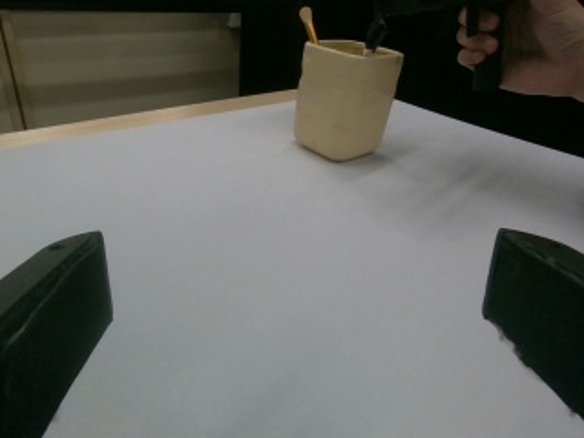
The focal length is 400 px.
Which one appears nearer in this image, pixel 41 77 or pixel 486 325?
pixel 486 325

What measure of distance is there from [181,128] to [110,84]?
3.903ft

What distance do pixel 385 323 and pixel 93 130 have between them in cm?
40.7

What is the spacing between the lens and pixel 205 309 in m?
0.228

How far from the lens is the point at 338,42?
44.6cm

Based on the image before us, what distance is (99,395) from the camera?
6.85 inches

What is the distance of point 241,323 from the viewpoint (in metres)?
0.224

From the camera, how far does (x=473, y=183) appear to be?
17.16 inches

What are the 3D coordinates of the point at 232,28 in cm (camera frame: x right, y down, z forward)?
(-26.1, -83.6, 170.7)

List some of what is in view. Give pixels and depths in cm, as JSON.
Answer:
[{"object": "cup", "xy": [345, 101], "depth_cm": 39.2}]

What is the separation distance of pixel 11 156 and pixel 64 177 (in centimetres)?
7.2

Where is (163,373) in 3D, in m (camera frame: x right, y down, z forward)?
(-0.063, 0.076, 0.189)

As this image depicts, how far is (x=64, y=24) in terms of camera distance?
4.072ft

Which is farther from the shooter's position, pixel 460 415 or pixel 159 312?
pixel 159 312

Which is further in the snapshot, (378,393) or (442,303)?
(442,303)

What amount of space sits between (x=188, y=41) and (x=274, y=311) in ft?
5.279

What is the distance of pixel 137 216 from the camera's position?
0.297 m

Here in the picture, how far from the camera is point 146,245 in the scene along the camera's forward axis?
0.883 feet
